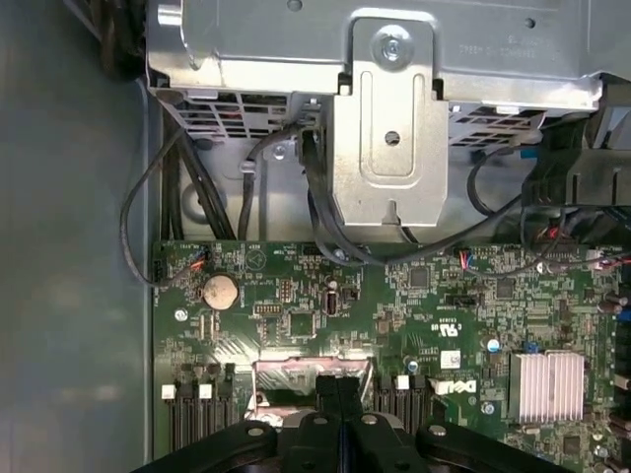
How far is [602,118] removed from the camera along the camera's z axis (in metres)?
0.170

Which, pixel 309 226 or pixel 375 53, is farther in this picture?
pixel 309 226

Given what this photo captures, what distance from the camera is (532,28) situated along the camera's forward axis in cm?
16.4

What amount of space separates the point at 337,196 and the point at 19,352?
11.7 centimetres

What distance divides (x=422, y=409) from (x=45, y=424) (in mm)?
201

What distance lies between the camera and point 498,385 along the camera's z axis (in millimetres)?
254

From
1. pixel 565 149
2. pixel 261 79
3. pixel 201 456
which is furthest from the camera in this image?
pixel 565 149

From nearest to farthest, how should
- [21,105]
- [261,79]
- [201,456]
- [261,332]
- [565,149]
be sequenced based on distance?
[201,456] → [21,105] → [261,79] → [565,149] → [261,332]

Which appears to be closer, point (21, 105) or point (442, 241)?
point (21, 105)

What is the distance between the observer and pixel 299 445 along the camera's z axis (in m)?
0.094

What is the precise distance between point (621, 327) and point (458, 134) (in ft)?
0.581

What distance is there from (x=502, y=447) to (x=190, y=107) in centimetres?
17.5

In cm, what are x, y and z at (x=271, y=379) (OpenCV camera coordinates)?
(-2.5, 8.5, 23.9)

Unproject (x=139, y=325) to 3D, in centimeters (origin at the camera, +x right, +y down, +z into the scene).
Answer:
(-9.6, 4.7, 21.6)

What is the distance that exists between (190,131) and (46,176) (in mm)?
105

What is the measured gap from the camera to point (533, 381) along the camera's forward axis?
0.808 ft

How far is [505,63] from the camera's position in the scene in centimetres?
16.4

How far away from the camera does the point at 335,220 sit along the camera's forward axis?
175 mm

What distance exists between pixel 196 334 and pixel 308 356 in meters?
0.069

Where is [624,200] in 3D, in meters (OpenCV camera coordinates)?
(0.144, -0.019, 0.178)

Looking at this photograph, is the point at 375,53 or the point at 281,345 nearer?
the point at 375,53

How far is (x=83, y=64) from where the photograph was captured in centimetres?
15.2

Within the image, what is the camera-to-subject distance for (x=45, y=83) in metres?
0.129
